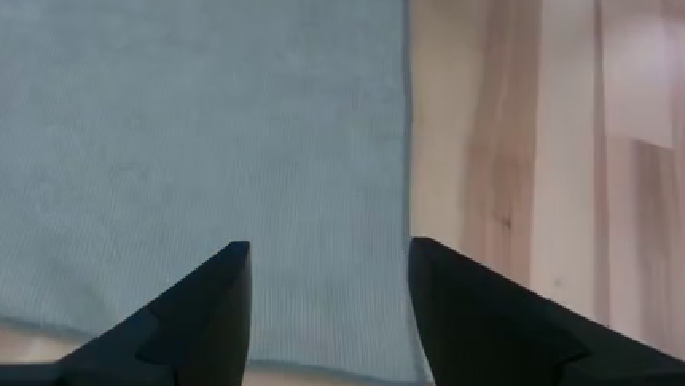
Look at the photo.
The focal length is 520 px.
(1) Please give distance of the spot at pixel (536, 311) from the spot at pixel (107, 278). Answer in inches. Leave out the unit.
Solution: 8.0
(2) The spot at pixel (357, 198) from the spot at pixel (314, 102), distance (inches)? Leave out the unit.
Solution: 2.4
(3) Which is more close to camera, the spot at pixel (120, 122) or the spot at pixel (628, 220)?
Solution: spot at pixel (120, 122)
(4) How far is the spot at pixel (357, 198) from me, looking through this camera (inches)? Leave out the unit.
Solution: 10.7
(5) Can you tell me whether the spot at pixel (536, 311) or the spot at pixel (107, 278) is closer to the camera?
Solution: spot at pixel (536, 311)
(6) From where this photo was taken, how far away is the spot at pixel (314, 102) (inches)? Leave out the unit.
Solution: 11.4
